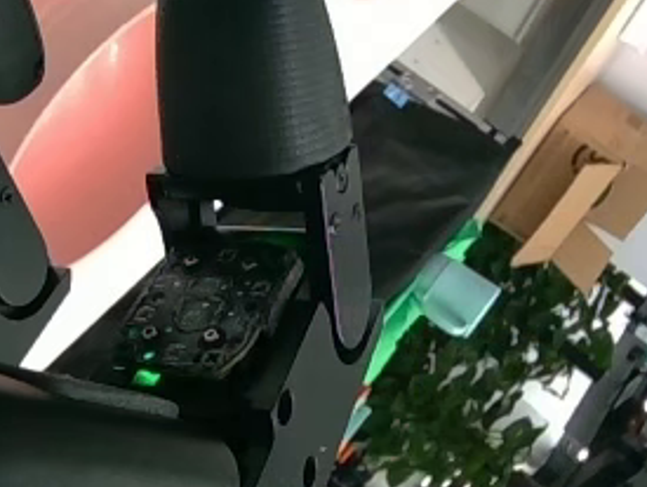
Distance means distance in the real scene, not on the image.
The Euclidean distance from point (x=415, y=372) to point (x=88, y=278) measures 131.2 inches.
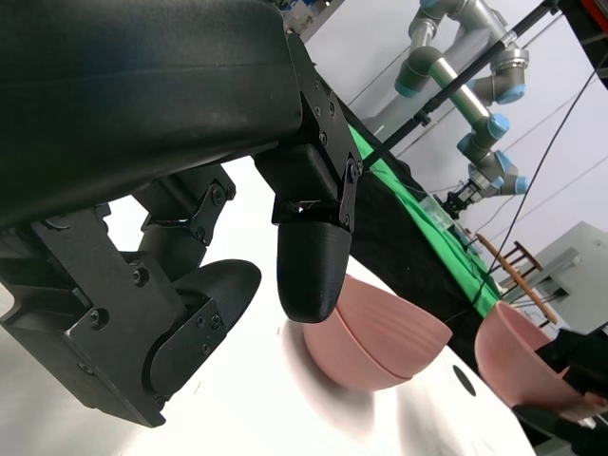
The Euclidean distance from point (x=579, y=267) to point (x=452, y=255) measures 35.0 inches.
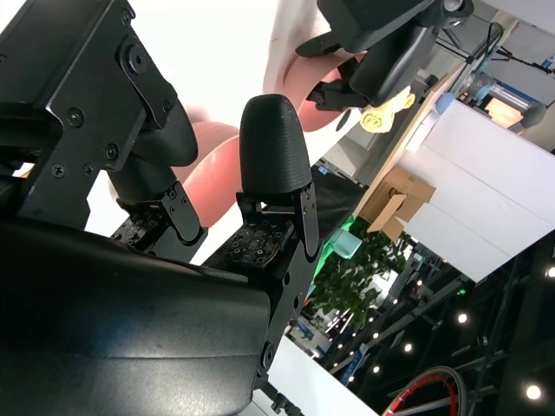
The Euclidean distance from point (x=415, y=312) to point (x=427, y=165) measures 129.6 inches.
